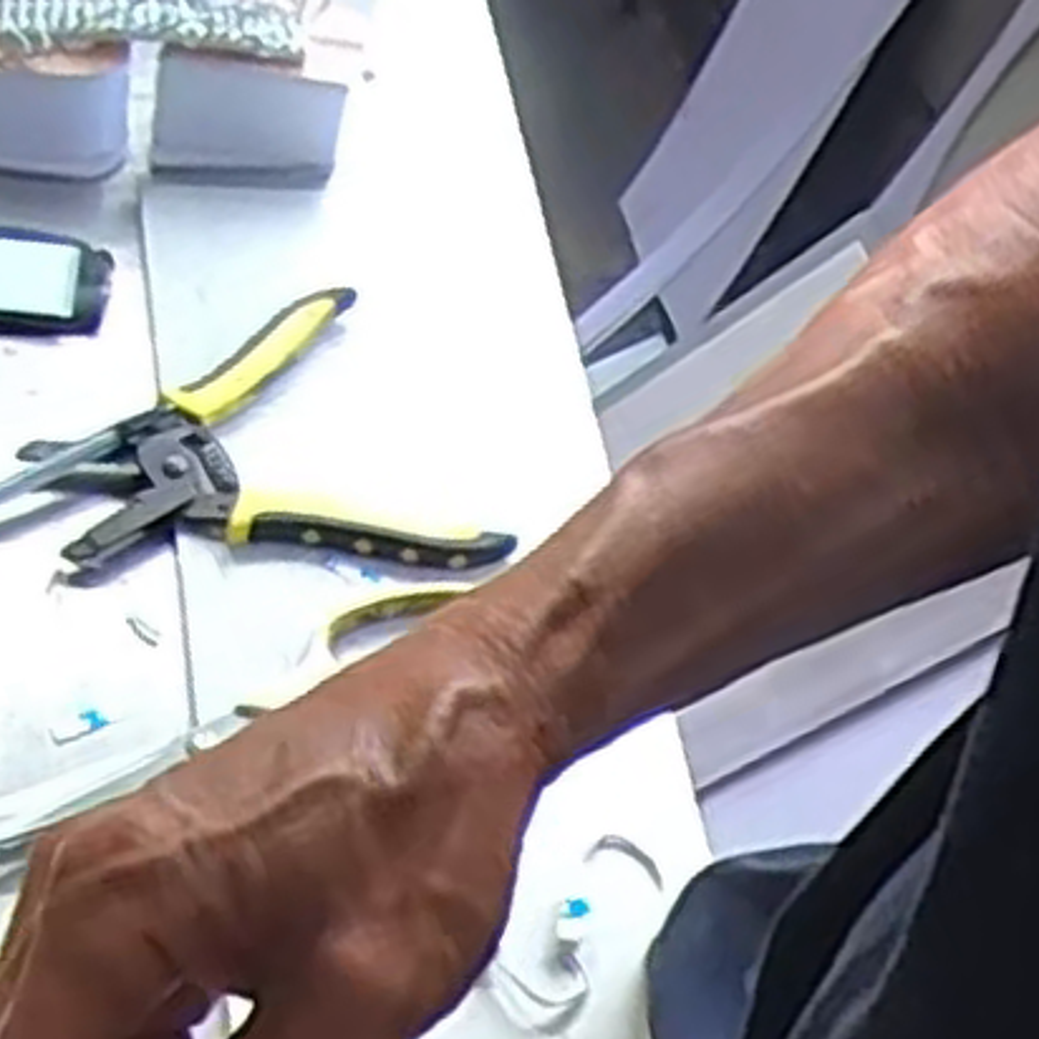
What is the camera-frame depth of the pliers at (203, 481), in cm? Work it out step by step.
Edges: (63, 547), (515, 547)
Actual size parallel to the image plane ≈ 16.4 cm
Size in pixels = 515 - 63 = 452 px
Focal length ≈ 1600 px
Distance = focal length * actual size / size in pixels = 1600 * 16.4 / 452 = 58.1 cm
